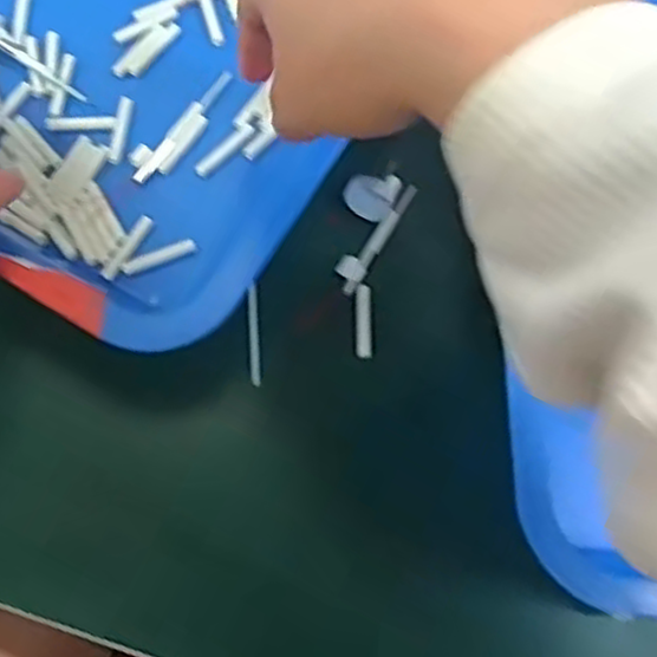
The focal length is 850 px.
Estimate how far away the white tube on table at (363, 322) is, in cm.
35.9
